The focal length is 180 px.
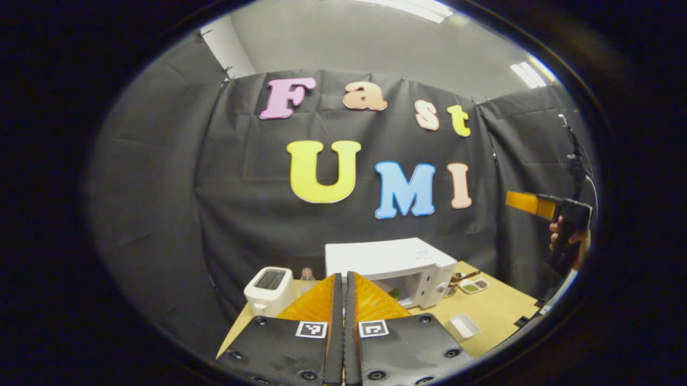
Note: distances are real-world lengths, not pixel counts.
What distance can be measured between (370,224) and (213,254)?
0.879 m

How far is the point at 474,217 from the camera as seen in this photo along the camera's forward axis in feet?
2.996

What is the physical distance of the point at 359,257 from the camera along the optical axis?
54.5 centimetres

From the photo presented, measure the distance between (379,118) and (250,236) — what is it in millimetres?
976

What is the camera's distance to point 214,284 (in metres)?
0.667

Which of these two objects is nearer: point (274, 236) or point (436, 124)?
point (274, 236)

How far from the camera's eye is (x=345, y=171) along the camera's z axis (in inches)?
31.70

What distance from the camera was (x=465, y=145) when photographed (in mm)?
959

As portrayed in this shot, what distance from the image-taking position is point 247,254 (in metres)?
0.718

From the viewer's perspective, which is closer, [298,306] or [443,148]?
[298,306]

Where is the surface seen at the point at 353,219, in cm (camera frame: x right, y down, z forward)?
(5.2, 12.4, 81.6)

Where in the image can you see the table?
(494, 314)

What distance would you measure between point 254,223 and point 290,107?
0.723 meters

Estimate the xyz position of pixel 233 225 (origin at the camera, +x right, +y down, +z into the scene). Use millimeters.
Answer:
(-538, 165, 706)

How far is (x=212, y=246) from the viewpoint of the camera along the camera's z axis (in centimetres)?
68.9

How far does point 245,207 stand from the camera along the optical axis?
722 millimetres

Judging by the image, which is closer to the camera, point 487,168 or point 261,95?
point 261,95

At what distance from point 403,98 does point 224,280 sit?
167.4 centimetres
